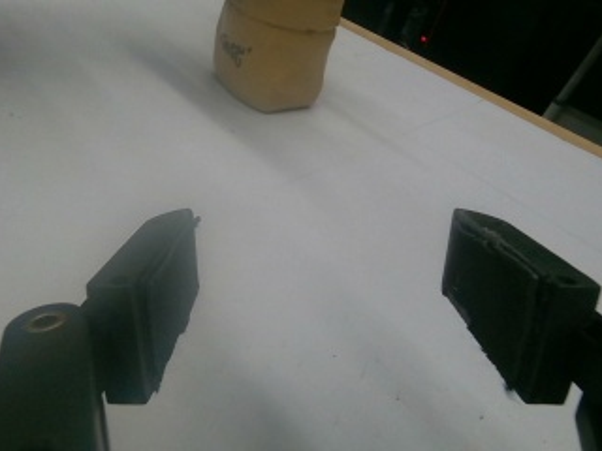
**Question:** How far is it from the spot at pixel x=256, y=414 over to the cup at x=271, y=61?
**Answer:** ~20.8 cm

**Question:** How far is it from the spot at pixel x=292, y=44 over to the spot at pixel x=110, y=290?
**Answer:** ~22.5 cm

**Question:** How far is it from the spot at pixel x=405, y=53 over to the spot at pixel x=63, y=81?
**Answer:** ~42.1 cm

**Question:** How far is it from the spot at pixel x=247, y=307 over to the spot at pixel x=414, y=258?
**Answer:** ~9.1 cm

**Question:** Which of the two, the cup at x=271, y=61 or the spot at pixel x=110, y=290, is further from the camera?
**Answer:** the cup at x=271, y=61

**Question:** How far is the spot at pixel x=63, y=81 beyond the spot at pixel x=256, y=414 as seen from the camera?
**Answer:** ~12.2 cm

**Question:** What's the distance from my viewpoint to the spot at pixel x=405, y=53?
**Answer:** ~53.3 cm

